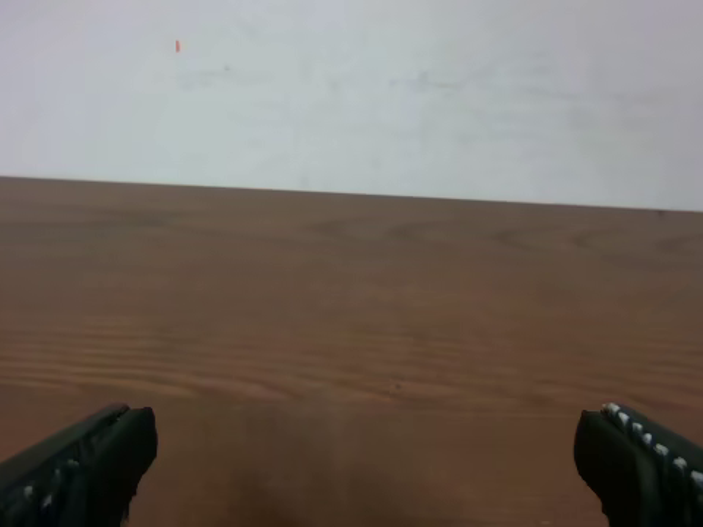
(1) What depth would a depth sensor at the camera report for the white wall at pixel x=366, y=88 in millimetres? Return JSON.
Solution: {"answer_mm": 554}
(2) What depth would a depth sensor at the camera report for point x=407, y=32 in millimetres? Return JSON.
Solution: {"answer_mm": 524}
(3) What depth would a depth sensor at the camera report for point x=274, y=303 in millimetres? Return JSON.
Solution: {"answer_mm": 407}
